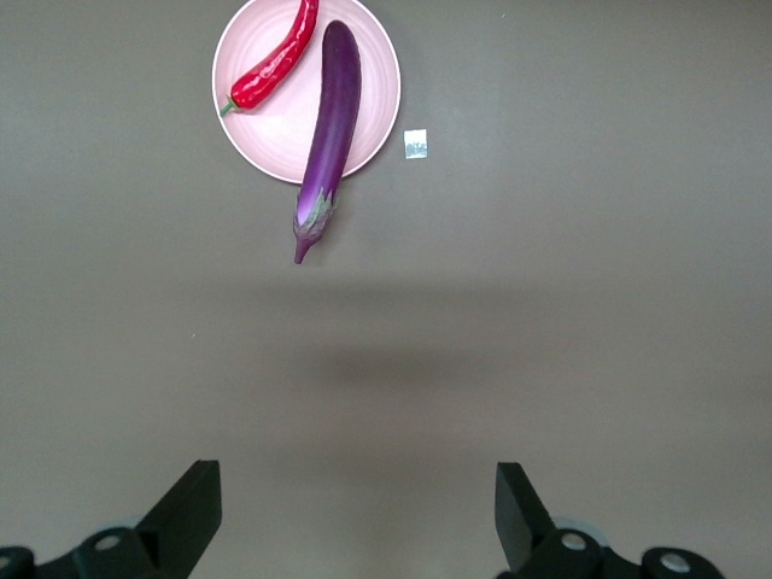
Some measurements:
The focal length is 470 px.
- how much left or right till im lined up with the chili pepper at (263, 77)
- Around 0.120 metres to the left.
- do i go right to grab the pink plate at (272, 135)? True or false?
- false
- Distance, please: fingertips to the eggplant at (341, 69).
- Roughly 0.409 metres.
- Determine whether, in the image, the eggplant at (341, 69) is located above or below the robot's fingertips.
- The eggplant at (341, 69) appears above the robot's fingertips in the image.
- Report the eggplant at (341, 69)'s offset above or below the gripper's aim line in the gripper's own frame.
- It's 0.257 metres up.
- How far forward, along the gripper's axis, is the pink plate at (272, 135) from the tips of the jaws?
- 0.370 metres ahead.
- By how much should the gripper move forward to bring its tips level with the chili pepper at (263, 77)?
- I'd say 0.337 metres.
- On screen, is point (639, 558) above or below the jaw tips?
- In the picture, point (639, 558) is below the jaw tips.
